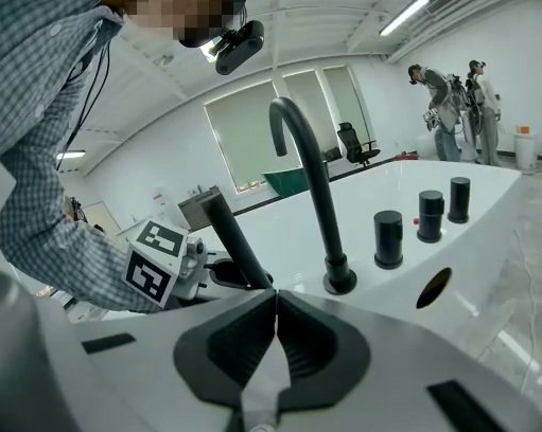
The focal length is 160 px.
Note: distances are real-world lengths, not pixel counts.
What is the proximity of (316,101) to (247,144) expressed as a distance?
6.071ft

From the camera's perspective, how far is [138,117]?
2539 mm

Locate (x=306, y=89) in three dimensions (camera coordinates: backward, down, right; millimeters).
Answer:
(-2903, -2807, 760)

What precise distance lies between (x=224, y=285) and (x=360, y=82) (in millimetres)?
4621

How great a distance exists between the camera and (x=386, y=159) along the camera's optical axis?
3293mm

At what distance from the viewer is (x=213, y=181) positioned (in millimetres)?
3369

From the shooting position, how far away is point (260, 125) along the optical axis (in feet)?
10.287

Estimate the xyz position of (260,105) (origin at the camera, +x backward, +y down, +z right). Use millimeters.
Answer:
(-2988, -2373, -242)

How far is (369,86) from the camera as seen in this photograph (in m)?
2.743

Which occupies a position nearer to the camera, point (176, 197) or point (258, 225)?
point (258, 225)

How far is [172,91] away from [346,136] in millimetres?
3438

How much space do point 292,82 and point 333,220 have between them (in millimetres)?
3979

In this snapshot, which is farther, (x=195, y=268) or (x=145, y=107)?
(x=145, y=107)

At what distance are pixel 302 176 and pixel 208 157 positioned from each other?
205.6cm

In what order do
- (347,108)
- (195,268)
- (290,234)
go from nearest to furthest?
(195,268) < (290,234) < (347,108)

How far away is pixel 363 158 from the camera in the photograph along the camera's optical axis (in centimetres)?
274.4

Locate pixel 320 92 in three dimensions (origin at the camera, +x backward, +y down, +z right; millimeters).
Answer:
(-2935, -2785, 1110)

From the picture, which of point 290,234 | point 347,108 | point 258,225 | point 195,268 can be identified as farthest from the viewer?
point 347,108

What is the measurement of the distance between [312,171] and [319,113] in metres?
3.833

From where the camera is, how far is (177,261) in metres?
0.176

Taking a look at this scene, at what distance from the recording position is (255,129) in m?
3.157

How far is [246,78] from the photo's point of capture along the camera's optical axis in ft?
8.941
